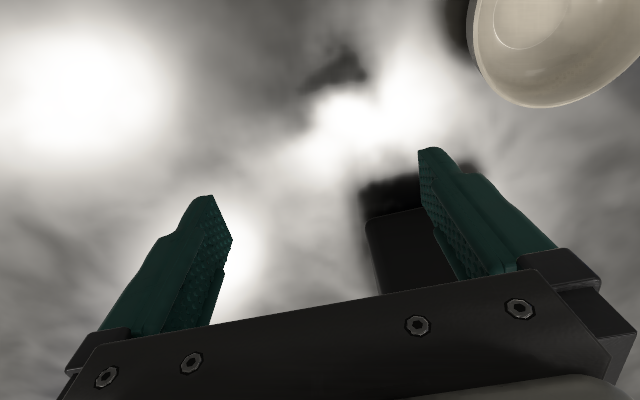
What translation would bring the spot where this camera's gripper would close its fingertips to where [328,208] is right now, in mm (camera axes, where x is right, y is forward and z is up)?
(7, 89, -7)

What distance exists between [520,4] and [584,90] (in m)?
0.057

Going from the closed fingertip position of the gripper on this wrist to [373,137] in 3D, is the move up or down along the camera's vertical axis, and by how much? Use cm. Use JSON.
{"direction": "up", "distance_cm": 4.1}

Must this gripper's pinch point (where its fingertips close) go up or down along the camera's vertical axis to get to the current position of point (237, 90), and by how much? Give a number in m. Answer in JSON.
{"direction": "up", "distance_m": 0.066}

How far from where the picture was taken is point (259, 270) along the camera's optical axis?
0.271 metres

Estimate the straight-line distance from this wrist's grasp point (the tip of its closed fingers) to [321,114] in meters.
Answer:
0.076

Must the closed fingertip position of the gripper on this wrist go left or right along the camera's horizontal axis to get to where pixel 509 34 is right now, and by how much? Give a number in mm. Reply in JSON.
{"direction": "right", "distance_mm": 106}

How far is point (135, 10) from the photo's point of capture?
6.91 inches

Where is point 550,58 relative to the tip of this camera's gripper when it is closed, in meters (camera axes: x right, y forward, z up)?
(0.131, 0.030, 0.079)

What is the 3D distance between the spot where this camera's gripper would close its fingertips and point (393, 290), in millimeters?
70

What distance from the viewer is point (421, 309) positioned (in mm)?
61

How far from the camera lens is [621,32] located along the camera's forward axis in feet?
0.535

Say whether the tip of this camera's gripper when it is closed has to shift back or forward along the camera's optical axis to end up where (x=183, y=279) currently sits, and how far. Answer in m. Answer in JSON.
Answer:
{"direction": "back", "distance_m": 0.047}

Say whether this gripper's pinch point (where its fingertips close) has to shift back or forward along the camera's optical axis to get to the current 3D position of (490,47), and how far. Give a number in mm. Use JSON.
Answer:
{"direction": "forward", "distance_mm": 27}

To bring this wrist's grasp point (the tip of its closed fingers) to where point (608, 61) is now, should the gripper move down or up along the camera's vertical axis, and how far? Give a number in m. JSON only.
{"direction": "up", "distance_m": 0.070}

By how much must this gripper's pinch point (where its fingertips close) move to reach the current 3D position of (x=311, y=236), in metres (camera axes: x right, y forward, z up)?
(-0.006, 0.101, -0.030)

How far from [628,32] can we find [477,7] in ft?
0.277

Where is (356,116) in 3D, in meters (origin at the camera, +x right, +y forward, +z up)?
(0.023, 0.208, 0.054)

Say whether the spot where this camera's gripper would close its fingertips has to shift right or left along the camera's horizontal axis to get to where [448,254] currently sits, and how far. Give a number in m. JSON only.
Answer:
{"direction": "right", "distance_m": 0.047}

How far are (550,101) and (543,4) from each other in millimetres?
54
